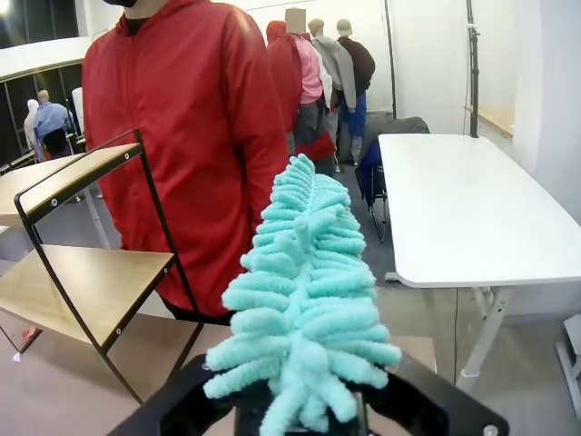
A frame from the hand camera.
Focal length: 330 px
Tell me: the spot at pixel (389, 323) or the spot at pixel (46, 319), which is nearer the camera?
spot at pixel (46, 319)
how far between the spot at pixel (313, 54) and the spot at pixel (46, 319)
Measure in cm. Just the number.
219.2
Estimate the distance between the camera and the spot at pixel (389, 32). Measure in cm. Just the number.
283.5
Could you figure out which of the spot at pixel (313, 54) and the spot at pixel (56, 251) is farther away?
spot at pixel (313, 54)
